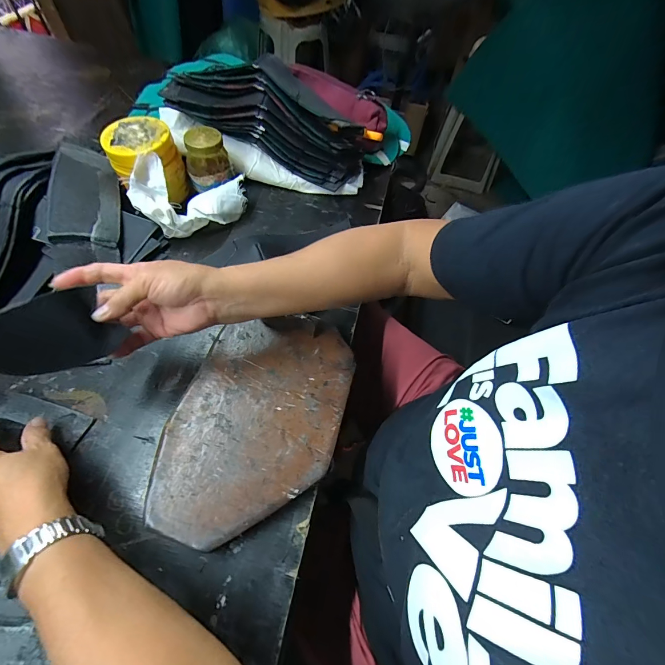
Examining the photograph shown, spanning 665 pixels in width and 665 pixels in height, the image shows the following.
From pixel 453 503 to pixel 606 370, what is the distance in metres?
0.137

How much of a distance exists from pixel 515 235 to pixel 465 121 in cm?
159.4

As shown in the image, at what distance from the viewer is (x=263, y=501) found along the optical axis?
0.321 m

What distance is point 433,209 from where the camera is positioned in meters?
1.665

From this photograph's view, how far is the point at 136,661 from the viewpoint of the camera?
201 mm

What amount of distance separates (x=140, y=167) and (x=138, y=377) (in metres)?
0.289

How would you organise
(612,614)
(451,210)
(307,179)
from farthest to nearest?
(451,210), (307,179), (612,614)

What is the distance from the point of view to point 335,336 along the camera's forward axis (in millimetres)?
420

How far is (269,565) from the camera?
31.3 cm

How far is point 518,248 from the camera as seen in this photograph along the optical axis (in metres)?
0.259

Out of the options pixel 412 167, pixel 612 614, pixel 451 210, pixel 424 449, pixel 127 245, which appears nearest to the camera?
pixel 612 614

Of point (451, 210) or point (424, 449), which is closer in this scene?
point (424, 449)

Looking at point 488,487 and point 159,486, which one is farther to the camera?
point 159,486

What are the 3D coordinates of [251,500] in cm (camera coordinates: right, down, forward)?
(-7.8, 16.1, 32.0)

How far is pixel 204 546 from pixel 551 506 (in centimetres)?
28.0

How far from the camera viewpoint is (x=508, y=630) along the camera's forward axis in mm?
162

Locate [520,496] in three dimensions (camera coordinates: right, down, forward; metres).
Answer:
(0.120, 0.105, 0.213)

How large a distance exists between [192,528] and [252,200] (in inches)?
18.69

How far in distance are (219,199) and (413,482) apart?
1.500 feet

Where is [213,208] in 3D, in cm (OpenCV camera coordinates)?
(-17.6, -18.4, 49.4)

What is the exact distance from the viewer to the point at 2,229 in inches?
15.96

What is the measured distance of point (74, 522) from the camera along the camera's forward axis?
0.841ft
